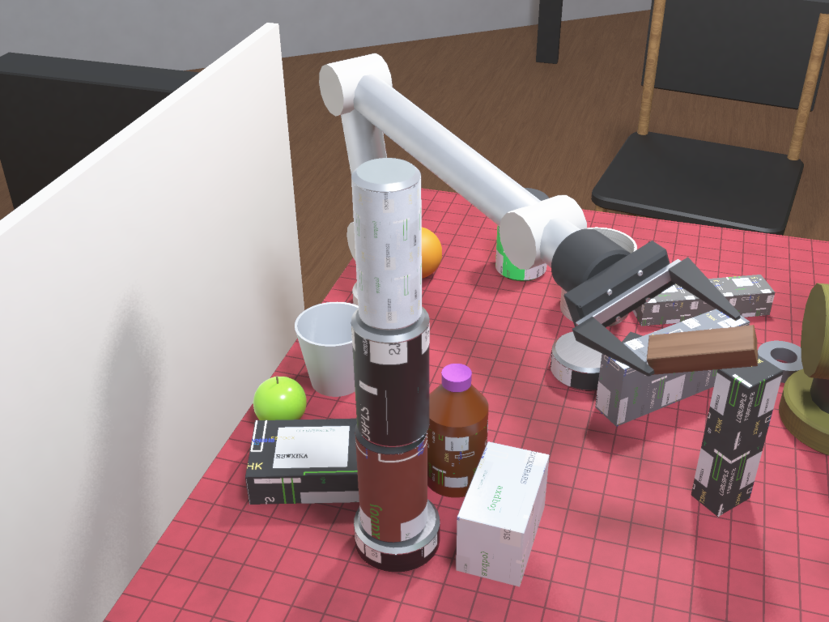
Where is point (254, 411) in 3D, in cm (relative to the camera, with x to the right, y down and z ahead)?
(-18.9, 11.9, 113.5)

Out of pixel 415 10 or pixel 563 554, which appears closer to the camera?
pixel 563 554

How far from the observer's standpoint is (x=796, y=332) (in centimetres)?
125.5

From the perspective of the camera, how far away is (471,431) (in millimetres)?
968

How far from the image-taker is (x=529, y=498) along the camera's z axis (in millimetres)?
910

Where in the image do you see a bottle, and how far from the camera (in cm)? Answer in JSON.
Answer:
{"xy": [456, 432], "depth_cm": 96.4}

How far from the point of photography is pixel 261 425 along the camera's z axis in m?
1.052

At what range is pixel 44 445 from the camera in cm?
110.7

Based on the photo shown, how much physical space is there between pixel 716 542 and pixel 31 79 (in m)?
1.852

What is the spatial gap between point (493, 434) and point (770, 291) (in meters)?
0.449

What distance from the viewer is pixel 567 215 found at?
98.6 cm

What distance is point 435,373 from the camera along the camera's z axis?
1.191 meters

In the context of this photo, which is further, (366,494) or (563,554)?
(563,554)

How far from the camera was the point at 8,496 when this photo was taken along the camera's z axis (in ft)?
3.468

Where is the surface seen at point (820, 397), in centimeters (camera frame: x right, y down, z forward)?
(45.3, 9.6, 107.1)

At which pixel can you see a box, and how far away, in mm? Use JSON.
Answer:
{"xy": [303, 462], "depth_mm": 1004}

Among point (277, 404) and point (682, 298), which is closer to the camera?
point (277, 404)

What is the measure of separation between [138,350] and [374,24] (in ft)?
11.315

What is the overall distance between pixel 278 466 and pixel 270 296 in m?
0.710
